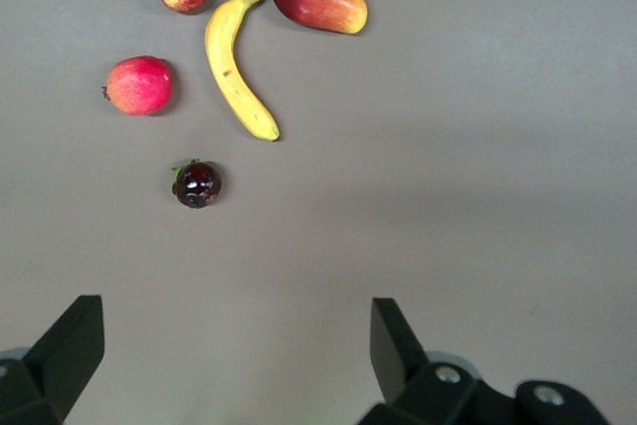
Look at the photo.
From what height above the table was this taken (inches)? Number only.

23.9

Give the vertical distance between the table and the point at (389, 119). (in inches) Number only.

0.0

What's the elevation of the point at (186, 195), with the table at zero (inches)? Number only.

2.0

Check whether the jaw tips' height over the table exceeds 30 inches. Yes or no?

No.

